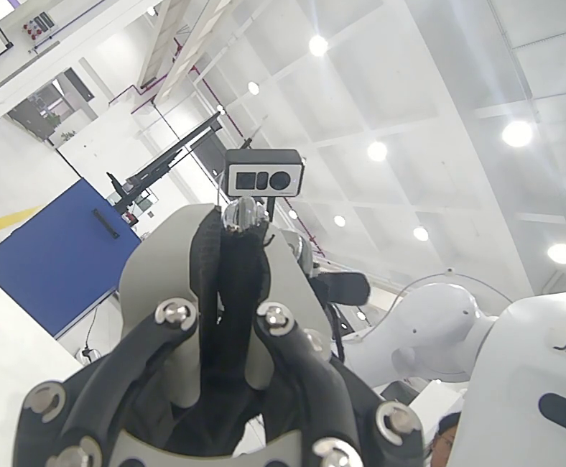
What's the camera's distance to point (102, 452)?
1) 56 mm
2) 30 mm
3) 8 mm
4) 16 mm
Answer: 1)
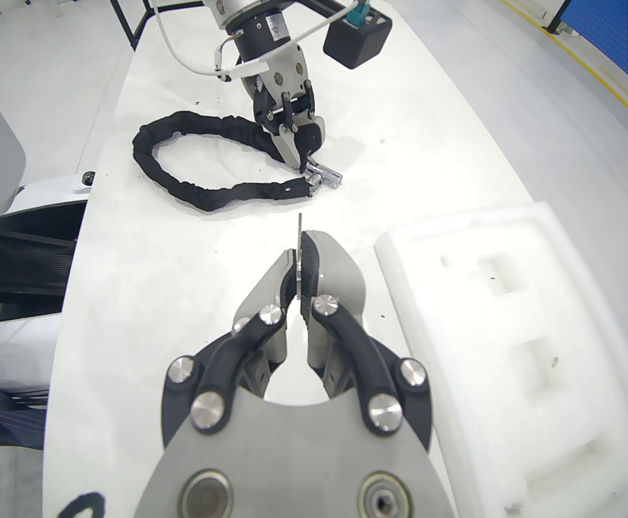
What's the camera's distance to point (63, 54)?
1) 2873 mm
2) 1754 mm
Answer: 2)
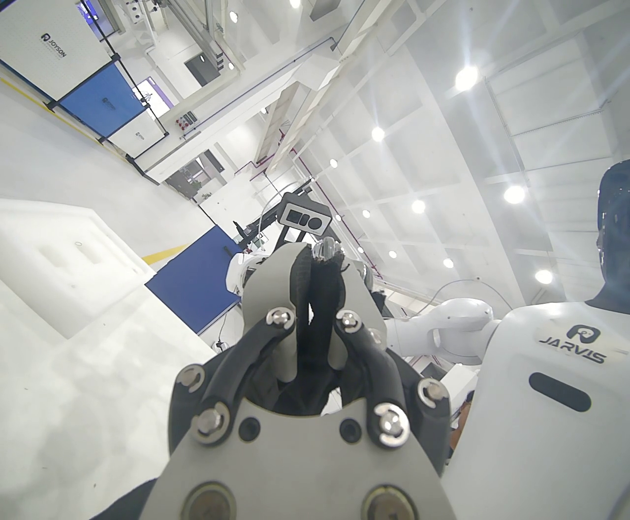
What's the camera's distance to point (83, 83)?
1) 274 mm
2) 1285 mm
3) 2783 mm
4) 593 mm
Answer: 3)
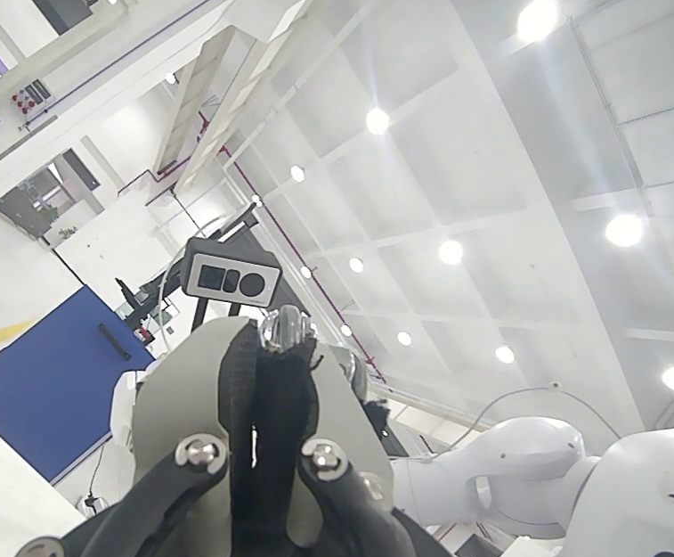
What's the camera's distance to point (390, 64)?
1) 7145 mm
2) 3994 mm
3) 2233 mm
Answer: 2)
